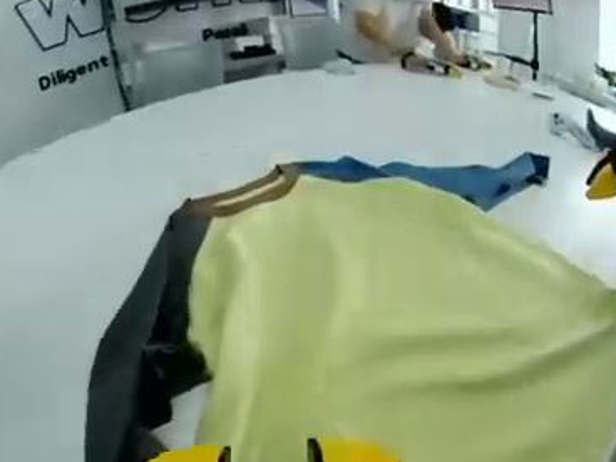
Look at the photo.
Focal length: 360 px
closer one? the spot at pixel (82, 223) / the grey sleeve near (128, 369)
[A] the spot at pixel (82, 223) [B] the grey sleeve near (128, 369)
Answer: B
what's the gap in depth from the spot at pixel (81, 357) to the spot at pixel (240, 139)
[A] 665 millimetres [B] 359 millimetres [C] 194 millimetres
Answer: B
How much more depth does the spot at pixel (333, 106) have than the spot at pixel (81, 200)?
[A] 512 millimetres [B] 292 millimetres [C] 898 millimetres
Answer: B
what depth is the spot at pixel (327, 364) at
[A] 291 millimetres [B] 100 millimetres [C] 143 millimetres [D] 204 millimetres
Answer: D
The spot at pixel (97, 76) is how far from the camera?
[A] 4611 millimetres [B] 3093 millimetres [C] 6876 millimetres [D] 2074 millimetres
Answer: D
So how far is the grey sleeve near (128, 369) from the spot at pixel (81, 357)?
[A] 77 millimetres [B] 142 millimetres
Answer: A
How far is the spot at pixel (240, 139) located from the spot at pixel (333, 106)?
[A] 260 millimetres [B] 153 millimetres
Answer: A
